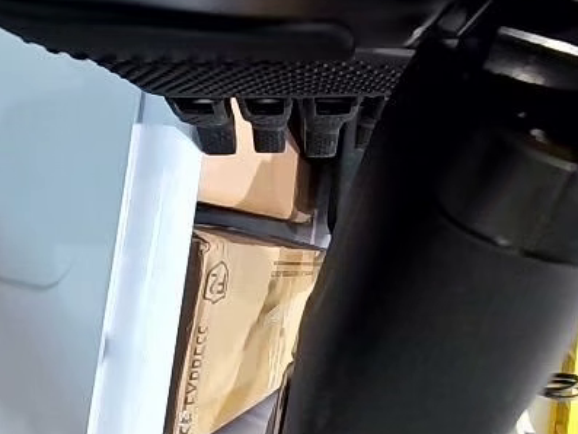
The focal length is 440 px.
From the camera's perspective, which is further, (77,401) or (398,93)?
(77,401)

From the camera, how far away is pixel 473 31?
58mm

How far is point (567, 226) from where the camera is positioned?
0.06 meters

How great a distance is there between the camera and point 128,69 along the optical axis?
0.08m

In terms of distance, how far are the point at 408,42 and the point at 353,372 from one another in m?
0.06

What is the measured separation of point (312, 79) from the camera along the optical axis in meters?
0.08

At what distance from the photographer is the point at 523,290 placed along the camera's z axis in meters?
0.07

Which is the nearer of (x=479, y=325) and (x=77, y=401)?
(x=479, y=325)

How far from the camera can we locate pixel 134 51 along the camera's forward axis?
6.9 cm

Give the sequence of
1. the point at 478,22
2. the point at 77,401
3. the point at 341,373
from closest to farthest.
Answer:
1. the point at 478,22
2. the point at 341,373
3. the point at 77,401

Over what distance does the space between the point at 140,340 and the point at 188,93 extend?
0.13 m

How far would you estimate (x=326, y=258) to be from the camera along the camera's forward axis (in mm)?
85

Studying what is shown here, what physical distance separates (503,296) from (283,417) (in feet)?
0.18

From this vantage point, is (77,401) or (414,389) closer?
(414,389)

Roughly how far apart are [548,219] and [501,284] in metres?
0.01

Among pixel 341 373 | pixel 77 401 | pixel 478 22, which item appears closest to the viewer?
pixel 478 22

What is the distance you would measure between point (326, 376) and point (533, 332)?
3.6 cm

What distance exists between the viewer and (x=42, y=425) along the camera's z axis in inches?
8.45

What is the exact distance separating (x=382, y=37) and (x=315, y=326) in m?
0.05

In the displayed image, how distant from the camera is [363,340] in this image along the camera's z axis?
0.08m

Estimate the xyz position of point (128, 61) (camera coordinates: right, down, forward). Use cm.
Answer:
(-2.8, -2.7, 7.7)

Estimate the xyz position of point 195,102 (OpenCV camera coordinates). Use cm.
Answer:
(-2.4, -3.0, 11.3)

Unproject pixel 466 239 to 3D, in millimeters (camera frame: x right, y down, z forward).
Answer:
(27, 3, 66)
